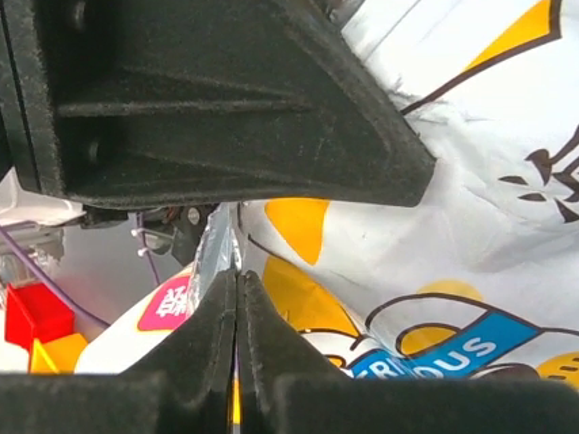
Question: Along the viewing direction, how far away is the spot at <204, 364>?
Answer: About 8.2cm from the camera.

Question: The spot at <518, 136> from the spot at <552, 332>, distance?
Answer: About 7.9cm.

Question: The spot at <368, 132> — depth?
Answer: The spot at <368, 132> sits about 11.1cm away.

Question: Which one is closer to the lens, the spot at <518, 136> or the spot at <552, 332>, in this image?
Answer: The nearer one is the spot at <518, 136>.

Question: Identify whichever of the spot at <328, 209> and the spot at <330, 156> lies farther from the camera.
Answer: The spot at <328, 209> is the more distant one.

